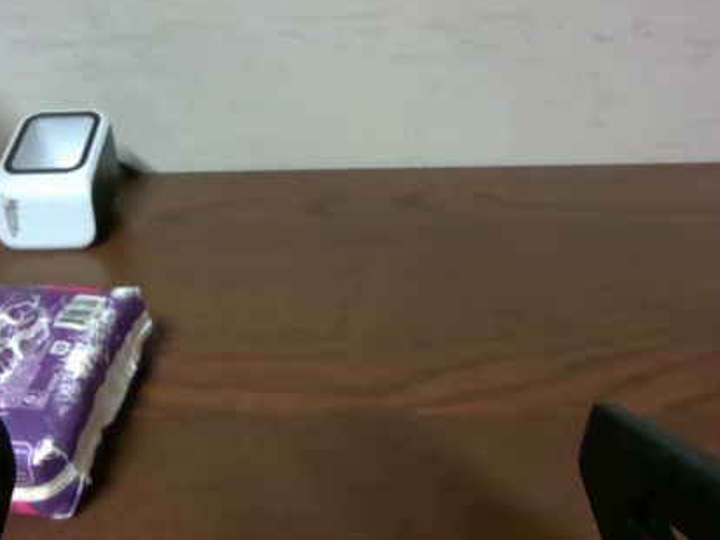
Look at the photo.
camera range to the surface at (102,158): 46 cm
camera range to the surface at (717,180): 59 cm
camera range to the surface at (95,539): 25 cm
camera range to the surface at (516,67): 56 cm
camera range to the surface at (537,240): 48 cm
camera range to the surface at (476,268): 45 cm
